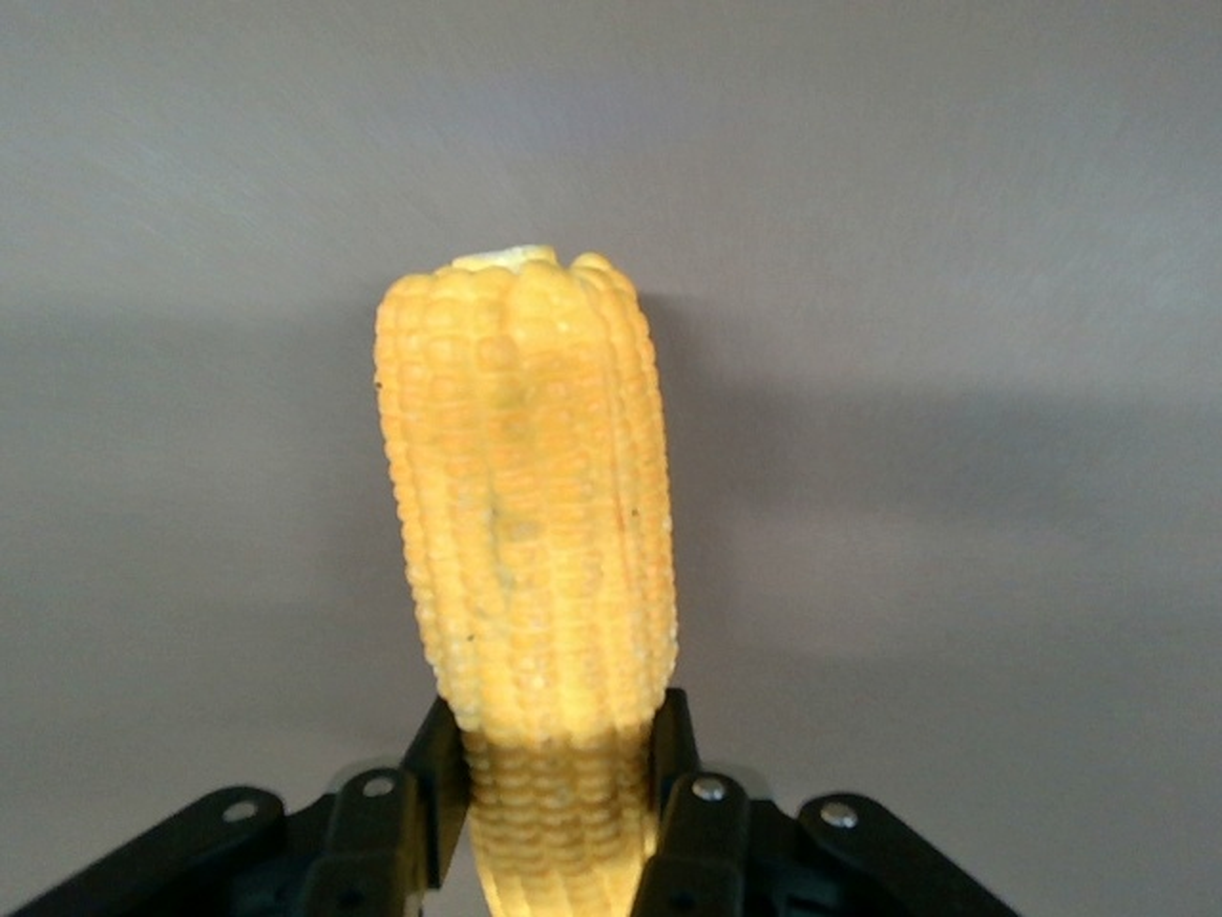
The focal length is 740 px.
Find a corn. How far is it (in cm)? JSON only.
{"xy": [520, 402], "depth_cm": 12.0}
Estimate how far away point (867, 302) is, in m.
0.17
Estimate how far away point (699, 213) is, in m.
0.17
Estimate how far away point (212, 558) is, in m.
0.19
